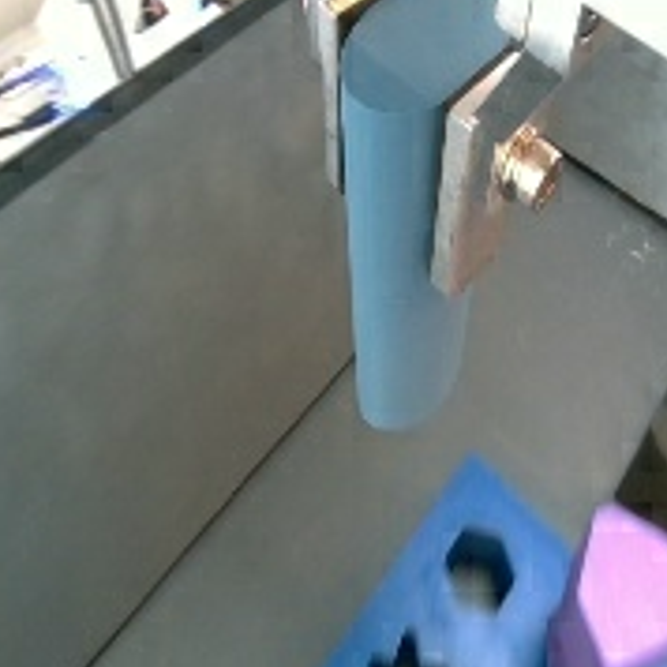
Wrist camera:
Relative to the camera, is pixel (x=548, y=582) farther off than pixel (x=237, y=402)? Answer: no
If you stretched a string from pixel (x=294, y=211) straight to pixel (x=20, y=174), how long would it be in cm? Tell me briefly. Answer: 18.5 cm or so.
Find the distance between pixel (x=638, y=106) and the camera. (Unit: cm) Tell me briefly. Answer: Roughly 55.2 cm.
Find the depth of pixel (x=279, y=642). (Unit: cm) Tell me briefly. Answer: About 39.4 cm.
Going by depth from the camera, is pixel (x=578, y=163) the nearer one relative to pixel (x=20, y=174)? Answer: no
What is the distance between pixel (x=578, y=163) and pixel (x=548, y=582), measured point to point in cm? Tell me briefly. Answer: Somewhere around 36.5 cm.
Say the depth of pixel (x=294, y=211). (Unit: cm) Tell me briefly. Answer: It's about 46.0 cm away.
